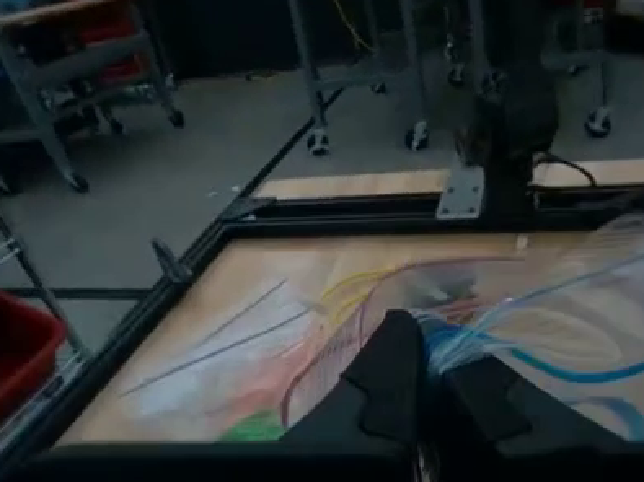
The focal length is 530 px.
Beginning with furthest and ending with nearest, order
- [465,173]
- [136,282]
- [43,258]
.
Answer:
[43,258]
[136,282]
[465,173]

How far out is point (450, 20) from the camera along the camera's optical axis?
10.975 feet

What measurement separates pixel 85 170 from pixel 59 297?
1608mm

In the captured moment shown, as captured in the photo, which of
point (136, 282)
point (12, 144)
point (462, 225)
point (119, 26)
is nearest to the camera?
point (462, 225)

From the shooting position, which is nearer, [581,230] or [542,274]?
[542,274]

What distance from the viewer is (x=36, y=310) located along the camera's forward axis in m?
1.294

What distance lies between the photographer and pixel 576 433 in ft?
0.189

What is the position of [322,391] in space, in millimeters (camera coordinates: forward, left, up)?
(412, -1, -117)

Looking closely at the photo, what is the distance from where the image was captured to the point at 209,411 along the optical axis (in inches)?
15.64

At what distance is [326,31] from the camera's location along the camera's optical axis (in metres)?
3.833

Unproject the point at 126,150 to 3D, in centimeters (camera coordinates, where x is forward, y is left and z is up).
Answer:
(382.3, 135.2, 63.2)

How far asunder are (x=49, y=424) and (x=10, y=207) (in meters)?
3.295

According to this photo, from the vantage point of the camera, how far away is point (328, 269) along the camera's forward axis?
1.994ft

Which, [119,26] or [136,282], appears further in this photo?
[119,26]

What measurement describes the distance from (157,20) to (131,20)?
17.33 inches

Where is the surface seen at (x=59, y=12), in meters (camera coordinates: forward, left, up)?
(3.584, 1.692, 1.488)

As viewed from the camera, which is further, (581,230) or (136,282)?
(136,282)

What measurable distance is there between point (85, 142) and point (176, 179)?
1.474 meters

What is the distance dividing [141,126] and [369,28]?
1.931 metres

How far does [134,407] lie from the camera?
41.6 centimetres

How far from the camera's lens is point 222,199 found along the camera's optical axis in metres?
2.747

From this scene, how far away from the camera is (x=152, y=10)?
4241mm

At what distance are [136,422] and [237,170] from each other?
2.749m
